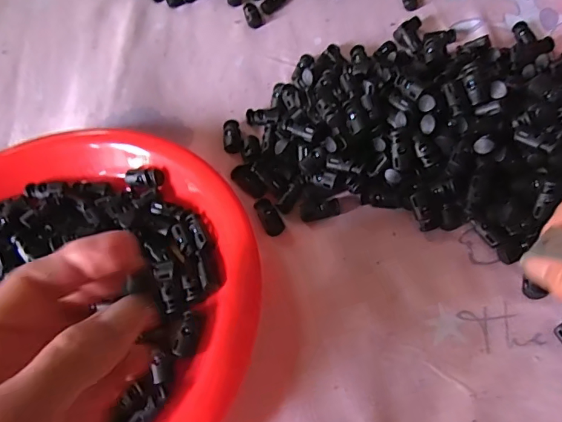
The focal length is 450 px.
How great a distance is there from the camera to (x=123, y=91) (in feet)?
1.308

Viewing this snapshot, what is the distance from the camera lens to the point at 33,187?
0.345 m

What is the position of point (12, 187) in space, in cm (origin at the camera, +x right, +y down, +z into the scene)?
(-19.1, -1.6, 34.6)

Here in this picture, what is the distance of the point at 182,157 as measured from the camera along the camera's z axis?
0.323m

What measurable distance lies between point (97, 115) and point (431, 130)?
0.264 metres

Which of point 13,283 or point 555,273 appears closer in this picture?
point 13,283

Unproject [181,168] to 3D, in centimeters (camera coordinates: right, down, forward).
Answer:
(-6.8, -2.9, 32.3)

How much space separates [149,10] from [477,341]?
0.413 metres

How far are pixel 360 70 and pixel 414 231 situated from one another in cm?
13.4

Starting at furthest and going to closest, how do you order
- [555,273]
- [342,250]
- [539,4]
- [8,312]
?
[539,4], [342,250], [555,273], [8,312]

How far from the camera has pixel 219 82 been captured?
1.304 ft

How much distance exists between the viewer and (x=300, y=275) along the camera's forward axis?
28.9 centimetres

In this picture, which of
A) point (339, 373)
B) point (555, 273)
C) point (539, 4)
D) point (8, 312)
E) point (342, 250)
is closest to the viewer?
point (8, 312)

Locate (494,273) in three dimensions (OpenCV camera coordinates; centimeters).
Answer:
(13.7, 4.0, 27.5)

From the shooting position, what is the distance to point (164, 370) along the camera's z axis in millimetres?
267

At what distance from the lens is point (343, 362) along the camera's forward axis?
26.2cm

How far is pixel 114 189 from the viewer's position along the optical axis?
1.101ft

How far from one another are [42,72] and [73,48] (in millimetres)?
36

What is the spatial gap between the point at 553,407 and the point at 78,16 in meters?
0.506

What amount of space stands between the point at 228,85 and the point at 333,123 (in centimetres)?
12.6

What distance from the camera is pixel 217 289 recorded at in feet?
0.940

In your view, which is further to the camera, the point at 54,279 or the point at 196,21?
the point at 196,21

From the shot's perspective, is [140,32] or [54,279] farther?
[140,32]
